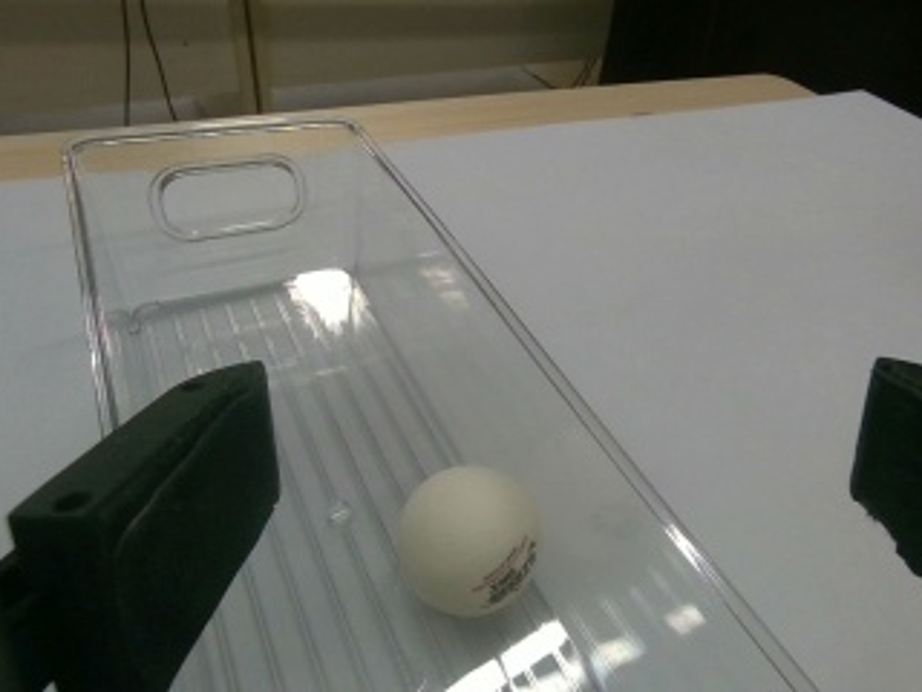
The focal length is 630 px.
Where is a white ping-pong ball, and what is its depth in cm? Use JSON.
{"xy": [471, 537], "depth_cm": 16.0}
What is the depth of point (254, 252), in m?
0.272
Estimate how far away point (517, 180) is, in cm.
38.0
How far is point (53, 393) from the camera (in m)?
0.220
